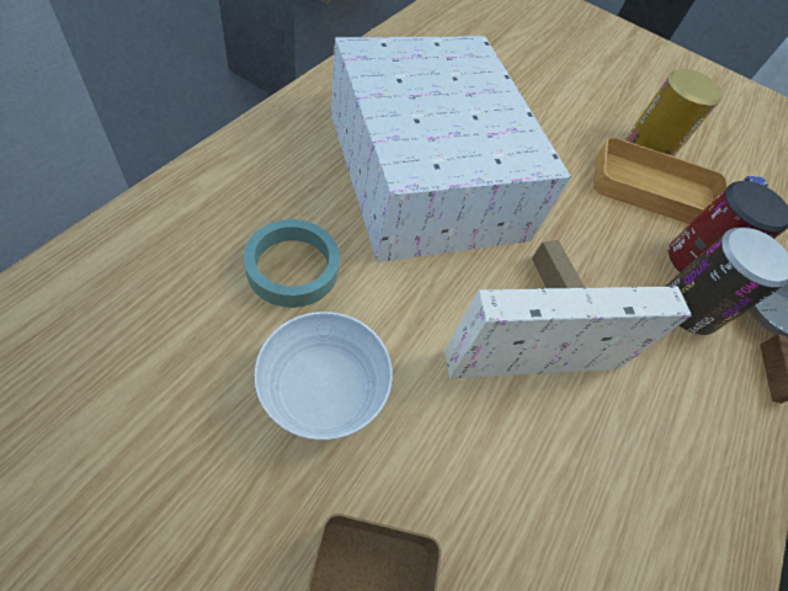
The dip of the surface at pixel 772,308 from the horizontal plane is 0 degrees.
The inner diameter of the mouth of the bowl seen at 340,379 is 114 mm.
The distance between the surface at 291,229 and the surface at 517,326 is 266 mm.
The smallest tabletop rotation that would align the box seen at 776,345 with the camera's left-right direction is 77 degrees.
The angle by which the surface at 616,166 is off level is 0 degrees.
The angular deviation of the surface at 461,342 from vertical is 0 degrees.
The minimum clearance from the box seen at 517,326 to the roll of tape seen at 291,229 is 135 mm.
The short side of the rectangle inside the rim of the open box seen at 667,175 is 86 mm.
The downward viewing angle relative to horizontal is 57 degrees.
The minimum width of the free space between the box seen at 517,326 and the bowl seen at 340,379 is 66 mm.
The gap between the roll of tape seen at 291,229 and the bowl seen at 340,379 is 37 mm.
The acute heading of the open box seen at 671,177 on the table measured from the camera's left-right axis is 17 degrees.
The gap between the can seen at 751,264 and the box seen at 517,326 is 91 mm.
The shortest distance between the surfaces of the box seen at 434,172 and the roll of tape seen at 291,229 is 43 mm.
